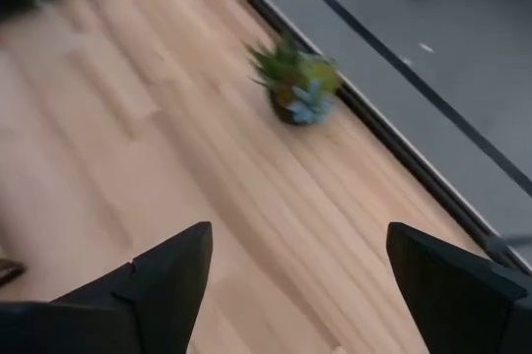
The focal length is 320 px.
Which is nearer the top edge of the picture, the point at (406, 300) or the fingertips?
the fingertips
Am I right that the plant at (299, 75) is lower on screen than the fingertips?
no
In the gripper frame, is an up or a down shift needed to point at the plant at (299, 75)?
up
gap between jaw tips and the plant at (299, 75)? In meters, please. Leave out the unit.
0.355
